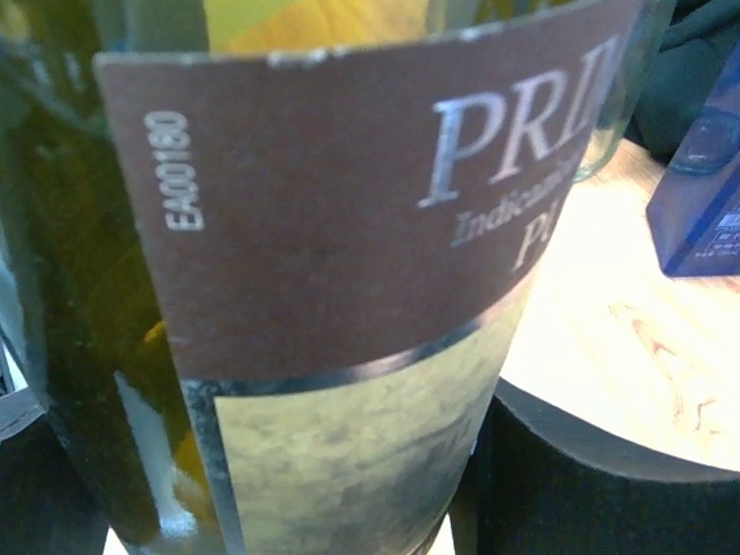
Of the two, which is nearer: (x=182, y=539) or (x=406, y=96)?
(x=406, y=96)

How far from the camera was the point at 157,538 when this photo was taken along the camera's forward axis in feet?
0.27

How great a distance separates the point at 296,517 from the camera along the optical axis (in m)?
0.08

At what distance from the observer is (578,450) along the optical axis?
0.08 m

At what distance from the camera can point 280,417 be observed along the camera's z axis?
6.2 centimetres

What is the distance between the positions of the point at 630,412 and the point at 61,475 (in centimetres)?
34.4

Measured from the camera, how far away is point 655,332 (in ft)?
1.26

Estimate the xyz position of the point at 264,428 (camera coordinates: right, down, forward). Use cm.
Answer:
(-1.2, 1.7, 6.3)

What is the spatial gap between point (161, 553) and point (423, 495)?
0.04 meters

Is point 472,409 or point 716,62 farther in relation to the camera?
point 716,62

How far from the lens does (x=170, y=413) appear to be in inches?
2.46

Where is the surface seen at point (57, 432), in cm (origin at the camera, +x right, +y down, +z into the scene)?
(-4.5, 2.2, 7.6)

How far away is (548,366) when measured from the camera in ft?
1.24

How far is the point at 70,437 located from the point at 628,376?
36.2 cm

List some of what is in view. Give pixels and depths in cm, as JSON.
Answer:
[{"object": "wine bottle", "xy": [306, 232], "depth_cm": 4.7}, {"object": "brown label", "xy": [330, 205], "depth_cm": 4.6}]

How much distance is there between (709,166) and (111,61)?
36.5 centimetres

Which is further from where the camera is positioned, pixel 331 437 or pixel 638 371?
pixel 638 371

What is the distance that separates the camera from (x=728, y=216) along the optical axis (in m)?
0.34
